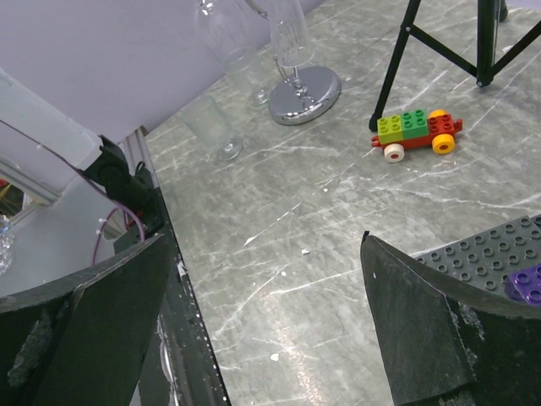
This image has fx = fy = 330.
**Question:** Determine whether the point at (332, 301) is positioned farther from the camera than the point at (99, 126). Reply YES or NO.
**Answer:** NO

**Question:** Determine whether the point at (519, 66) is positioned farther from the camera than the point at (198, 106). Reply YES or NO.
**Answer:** NO

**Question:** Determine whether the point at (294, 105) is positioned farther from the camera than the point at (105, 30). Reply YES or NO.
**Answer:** NO

